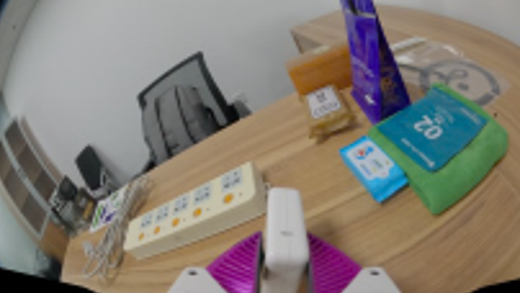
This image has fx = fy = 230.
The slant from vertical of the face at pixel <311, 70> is 10 degrees.
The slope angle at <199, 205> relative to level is 0 degrees.
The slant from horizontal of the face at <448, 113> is 4 degrees.
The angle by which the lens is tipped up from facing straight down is 57 degrees.
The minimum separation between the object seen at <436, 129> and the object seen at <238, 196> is 15 cm.
